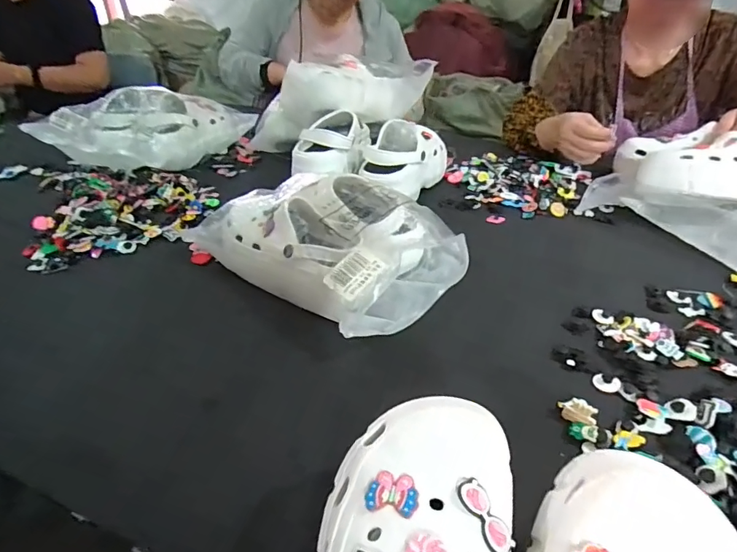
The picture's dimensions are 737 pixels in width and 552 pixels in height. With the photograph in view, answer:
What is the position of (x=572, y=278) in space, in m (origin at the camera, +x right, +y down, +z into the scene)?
(0.279, 0.004, 0.633)

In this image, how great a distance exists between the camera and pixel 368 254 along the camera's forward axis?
0.506 metres

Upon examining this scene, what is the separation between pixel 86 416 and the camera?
80.9 centimetres

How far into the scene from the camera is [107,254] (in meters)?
0.656

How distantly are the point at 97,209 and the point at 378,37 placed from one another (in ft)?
2.995

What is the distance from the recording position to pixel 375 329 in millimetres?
508

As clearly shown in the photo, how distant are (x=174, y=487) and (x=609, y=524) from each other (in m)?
1.013

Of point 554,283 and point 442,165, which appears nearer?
point 554,283

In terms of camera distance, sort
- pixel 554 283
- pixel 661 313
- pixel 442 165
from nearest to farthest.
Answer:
pixel 661 313 < pixel 554 283 < pixel 442 165

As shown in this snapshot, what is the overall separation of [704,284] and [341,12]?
3.313ft

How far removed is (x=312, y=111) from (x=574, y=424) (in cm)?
63.6

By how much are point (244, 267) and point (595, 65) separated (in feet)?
2.913

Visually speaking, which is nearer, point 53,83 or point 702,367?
point 702,367

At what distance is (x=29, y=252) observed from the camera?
0.640 metres

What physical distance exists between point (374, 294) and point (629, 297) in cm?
34.7

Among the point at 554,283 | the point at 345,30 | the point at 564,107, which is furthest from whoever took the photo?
the point at 345,30

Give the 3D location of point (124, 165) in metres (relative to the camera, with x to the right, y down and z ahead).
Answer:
(-0.450, -0.205, 0.856)

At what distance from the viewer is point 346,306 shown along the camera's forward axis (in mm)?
473

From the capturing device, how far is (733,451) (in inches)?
15.44

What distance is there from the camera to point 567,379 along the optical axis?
47.4 centimetres

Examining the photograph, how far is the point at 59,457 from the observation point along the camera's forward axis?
795 millimetres

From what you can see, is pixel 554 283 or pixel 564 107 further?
pixel 564 107

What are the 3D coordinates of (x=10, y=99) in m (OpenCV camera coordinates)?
(-1.018, -0.504, 1.320)
